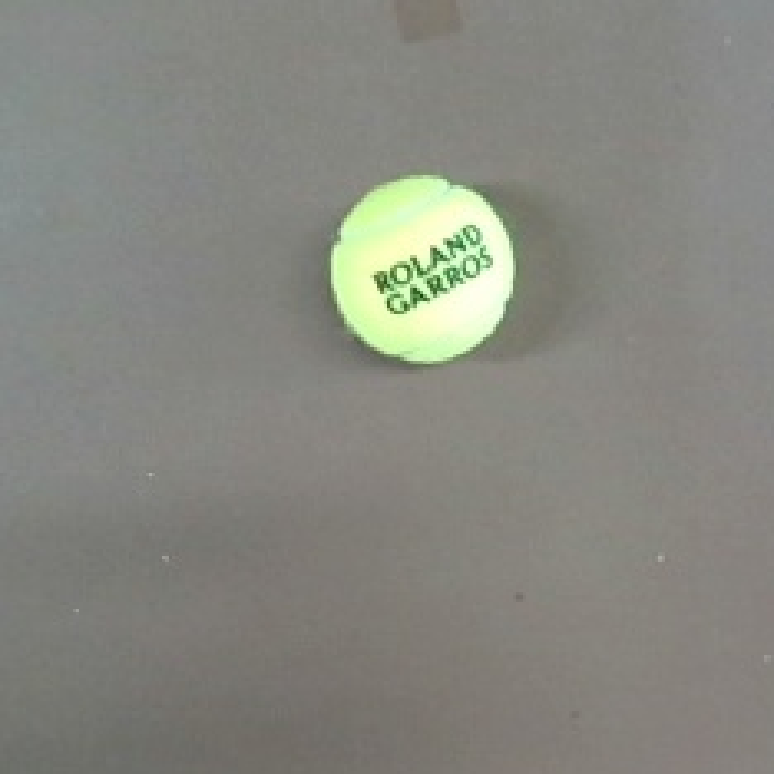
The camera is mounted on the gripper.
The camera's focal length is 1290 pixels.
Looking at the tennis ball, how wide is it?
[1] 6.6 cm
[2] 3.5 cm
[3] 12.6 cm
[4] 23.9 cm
1
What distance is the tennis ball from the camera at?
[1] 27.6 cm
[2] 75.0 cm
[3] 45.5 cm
3
